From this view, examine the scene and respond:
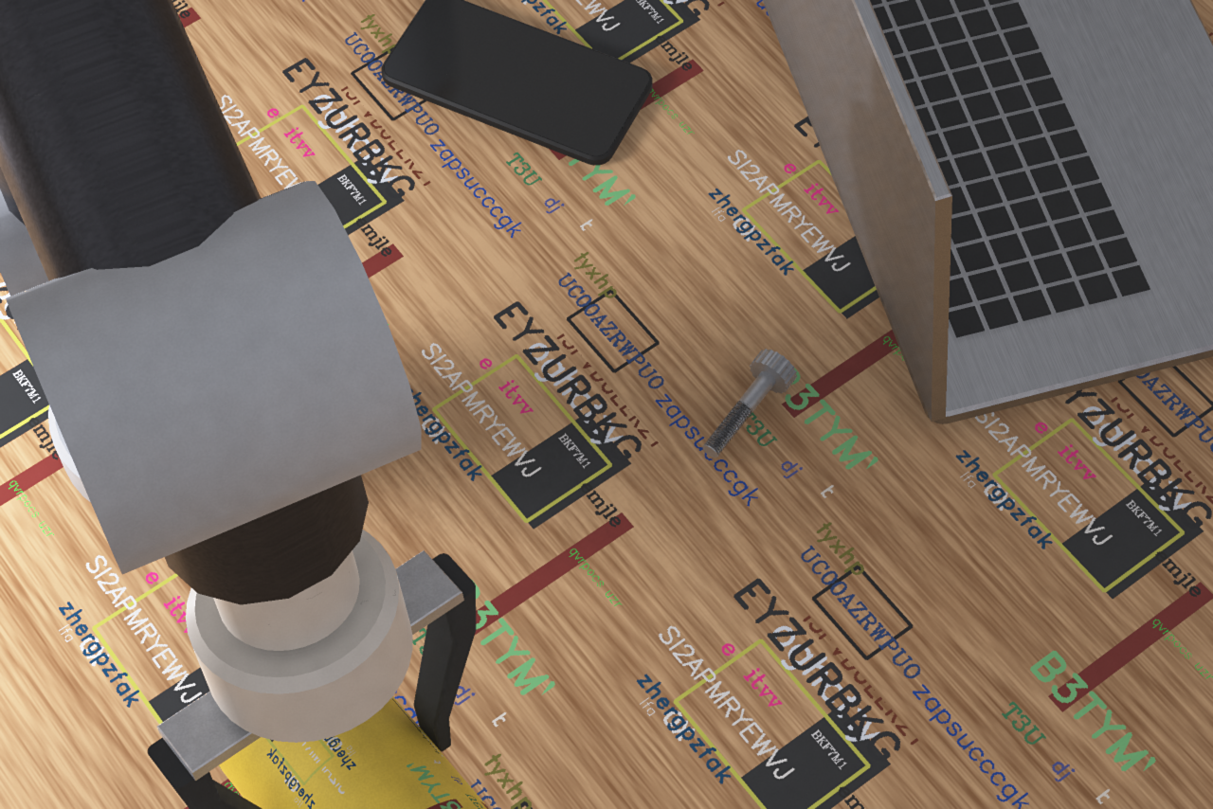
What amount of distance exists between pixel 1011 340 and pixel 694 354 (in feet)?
0.560

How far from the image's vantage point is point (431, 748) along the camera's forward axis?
87.8 cm

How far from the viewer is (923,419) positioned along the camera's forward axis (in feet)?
4.230

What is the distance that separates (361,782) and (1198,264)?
2.152 ft

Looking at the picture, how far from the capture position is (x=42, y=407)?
4.269 feet

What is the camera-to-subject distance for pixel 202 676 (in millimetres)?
1222

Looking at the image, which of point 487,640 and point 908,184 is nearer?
point 908,184

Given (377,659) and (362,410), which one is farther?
(377,659)

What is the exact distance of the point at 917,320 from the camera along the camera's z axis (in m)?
1.228

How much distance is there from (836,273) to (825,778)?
296 mm

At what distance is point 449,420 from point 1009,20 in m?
0.409

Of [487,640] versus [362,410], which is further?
[487,640]

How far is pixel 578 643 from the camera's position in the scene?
122.8cm

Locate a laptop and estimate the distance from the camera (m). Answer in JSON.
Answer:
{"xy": [1030, 177], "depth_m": 1.351}

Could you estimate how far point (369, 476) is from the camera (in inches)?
50.29

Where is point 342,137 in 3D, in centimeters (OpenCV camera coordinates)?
(-15.1, -15.3, 138.7)

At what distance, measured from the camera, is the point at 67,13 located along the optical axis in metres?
0.688

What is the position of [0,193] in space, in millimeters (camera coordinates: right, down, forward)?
(-270, -94, 1078)
